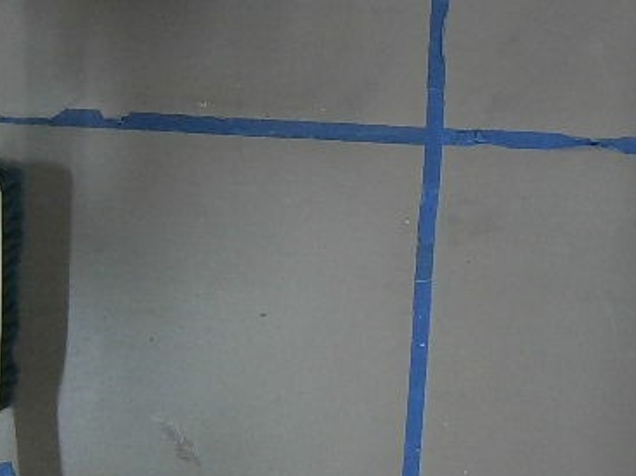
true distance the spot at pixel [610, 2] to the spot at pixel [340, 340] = 24.8 cm
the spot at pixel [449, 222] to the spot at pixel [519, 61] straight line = 10.0 cm
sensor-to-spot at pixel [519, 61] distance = 45.5 cm
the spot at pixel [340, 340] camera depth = 47.8 cm
